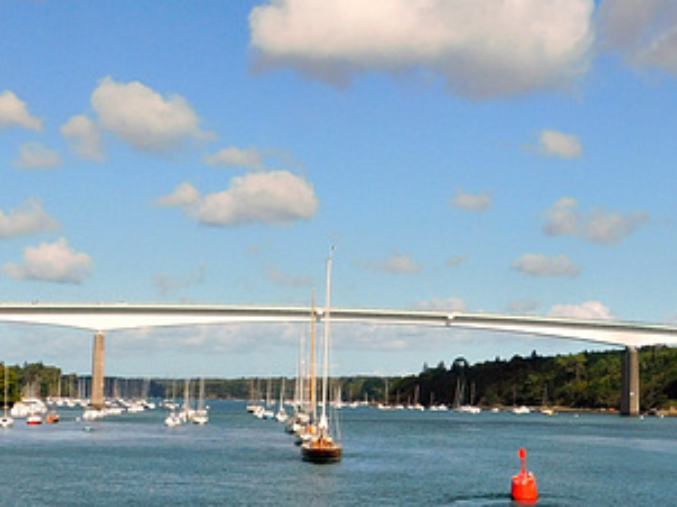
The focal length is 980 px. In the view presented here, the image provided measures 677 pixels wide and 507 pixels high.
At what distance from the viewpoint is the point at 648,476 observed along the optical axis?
7527 cm

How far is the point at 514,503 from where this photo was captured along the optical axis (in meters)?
55.6

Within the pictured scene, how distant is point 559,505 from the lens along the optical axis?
2151 inches

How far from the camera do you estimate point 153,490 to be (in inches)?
2468

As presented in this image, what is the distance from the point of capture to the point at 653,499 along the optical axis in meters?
59.0

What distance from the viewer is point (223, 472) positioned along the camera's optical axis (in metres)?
76.5

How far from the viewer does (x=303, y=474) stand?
244ft

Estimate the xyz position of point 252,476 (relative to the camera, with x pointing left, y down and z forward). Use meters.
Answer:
(6.32, 16.62, 72.43)

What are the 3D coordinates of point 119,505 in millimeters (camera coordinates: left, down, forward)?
(11943, 13957, 54227)

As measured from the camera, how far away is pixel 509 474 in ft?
252

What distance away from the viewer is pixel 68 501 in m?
55.8
